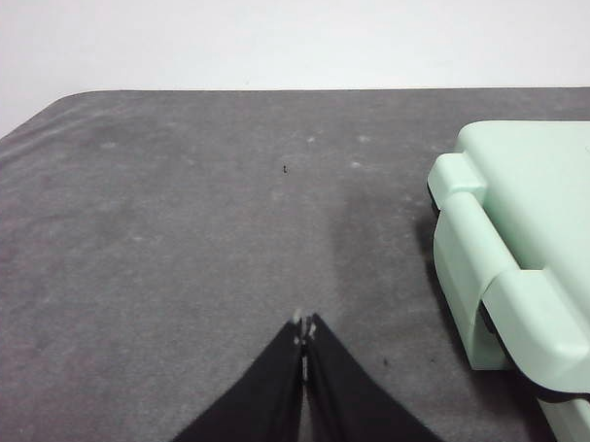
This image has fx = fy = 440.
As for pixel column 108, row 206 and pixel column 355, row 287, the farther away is pixel column 108, row 206.
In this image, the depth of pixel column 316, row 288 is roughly 30.9 cm.
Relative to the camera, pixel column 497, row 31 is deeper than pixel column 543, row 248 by 44.2 cm.
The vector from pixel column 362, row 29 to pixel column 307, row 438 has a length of 58.2 cm.
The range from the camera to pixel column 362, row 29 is 64.5 cm.
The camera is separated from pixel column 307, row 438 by 22.1 cm.
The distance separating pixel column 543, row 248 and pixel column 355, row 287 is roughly 13.2 cm.
